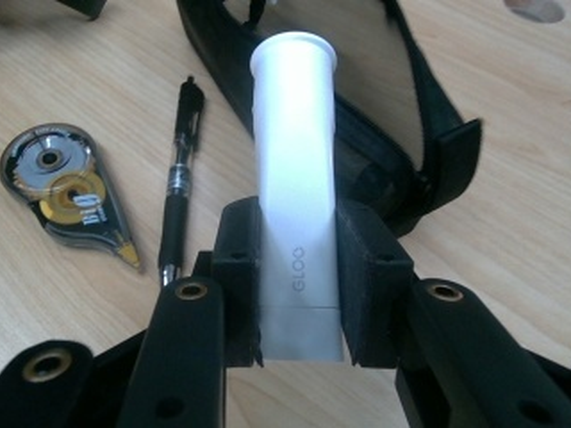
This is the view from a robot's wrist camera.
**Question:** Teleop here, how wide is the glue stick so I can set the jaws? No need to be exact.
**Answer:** 2 cm

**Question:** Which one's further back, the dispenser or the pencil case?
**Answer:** the dispenser

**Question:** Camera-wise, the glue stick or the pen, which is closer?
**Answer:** the glue stick

